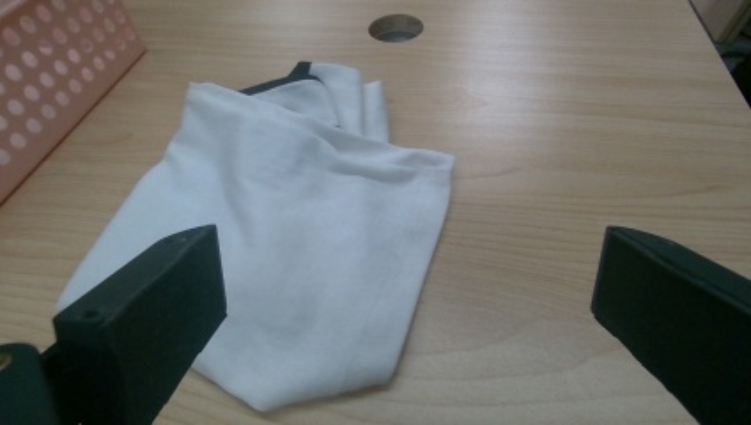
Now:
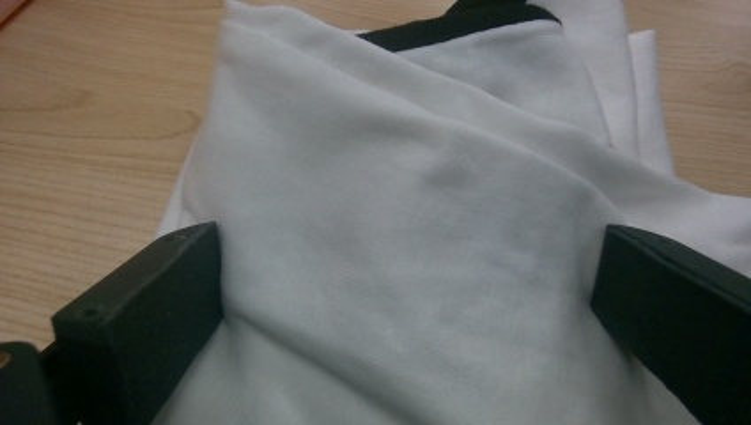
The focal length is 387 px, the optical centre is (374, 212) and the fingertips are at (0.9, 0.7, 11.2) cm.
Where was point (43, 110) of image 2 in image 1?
[110, 143]
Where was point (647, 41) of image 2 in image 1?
[376, 86]
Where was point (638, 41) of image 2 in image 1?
[371, 86]
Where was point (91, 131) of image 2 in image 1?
[130, 149]
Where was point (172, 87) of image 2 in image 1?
[168, 127]
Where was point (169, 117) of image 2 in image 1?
[164, 140]
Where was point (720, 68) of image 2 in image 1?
[445, 91]
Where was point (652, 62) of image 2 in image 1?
[379, 94]
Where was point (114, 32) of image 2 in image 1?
[143, 106]
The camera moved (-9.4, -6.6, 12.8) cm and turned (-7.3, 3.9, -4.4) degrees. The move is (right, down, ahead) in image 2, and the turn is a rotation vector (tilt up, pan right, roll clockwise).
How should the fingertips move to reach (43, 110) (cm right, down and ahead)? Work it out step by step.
Same point in image 1: (110, 143)
Lens distortion: small
With the camera's turn undone = (110, 143) rotated by (7.3, -3.9, 4.4) degrees = (67, 62)
Shift in y = 62 - 110 = -48 px
Pixels from centre = 62 - 212 = -150 px
Depth = (focal length * move down - pixels from centre * move ahead) / shift = (387 * (-6.6) - (-150) * 12.8) / (-48) = (-2554.2 - (-1920)) / (-48) = -634.2 / (-48) = 13.2 cm
Right of the camera: about -11.5 cm
Down from the camera: about -3.5 cm
From the fingertips = (right, down, depth) - fingertips = (-11.5, -3.5, 13.2) - (0.9, 0.7, 11.2) = (-12.4, -4.2, 2.0) cm
Would closing now pinch that exact spot? no
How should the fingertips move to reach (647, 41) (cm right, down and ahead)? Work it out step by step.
Same point in image 1: (376, 86)
Lens distortion: small
With the camera's turn undone = (376, 86) rotated by (7.3, -3.9, 4.4) degrees = (361, 28)
Shift in x = 361 - 647 = -286 px
Pixels from centre = 361 - 374 = -13 px
Depth = (focal length * move right - pixels from centre * move ahead) / shift = (387 * (-9.4) - (-13) * 12.8) / (-286) = (-3637.8 - (-166.4)) / (-286) = -3471.4 / (-286) = 12.1 cm
Right of the camera = (x - centre x) * depth / focal length = (647 - 374) * 12.1 / 387 = 8.5 cm
Down from the camera = (y - centre y) * depth / focal length = (41 - 212) * 12.1 / 387 = -5.3 cm
From the fingertips = (right, down, depth) - fingertips = (8.5, -5.3, 12.1) - (0.9, 0.7, 11.2) = (7.6, -6.0, 0.9) cm
Would closing now pinch that exact spot? no
